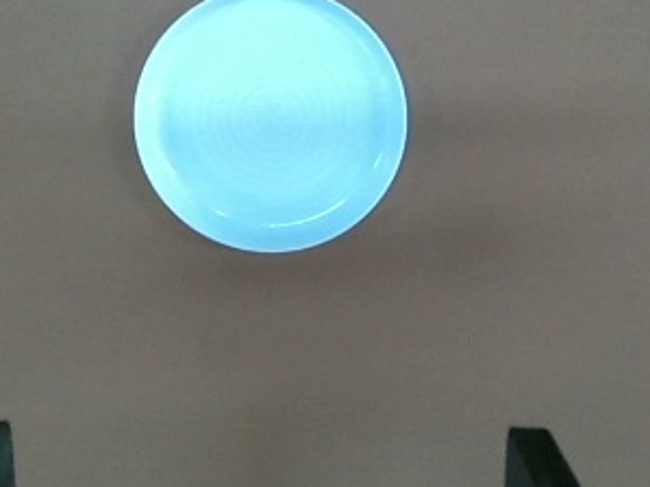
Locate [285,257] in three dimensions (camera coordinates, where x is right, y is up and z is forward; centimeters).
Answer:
(-2.8, -0.9, 61.4)

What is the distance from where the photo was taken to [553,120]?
588mm

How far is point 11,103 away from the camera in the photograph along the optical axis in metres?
0.571

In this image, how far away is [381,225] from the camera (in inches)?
23.93

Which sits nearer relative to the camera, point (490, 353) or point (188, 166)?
point (188, 166)

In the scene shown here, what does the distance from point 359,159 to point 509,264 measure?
0.136m

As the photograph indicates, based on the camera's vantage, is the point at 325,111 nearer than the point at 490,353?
Yes

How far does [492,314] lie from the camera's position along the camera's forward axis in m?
0.633

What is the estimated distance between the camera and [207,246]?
60.9cm

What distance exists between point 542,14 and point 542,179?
11.7cm

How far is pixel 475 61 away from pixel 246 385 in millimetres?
291

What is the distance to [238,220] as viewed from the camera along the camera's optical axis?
1.961ft

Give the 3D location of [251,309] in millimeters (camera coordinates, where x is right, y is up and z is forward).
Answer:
(-54, -47, 625)

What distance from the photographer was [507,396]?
0.656 metres

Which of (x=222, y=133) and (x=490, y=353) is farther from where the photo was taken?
(x=490, y=353)

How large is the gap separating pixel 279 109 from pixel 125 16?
12.2 centimetres

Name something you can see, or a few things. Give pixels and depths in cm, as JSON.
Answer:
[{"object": "blue plate", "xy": [272, 122], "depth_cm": 57.9}]

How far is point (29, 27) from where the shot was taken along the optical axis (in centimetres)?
55.4
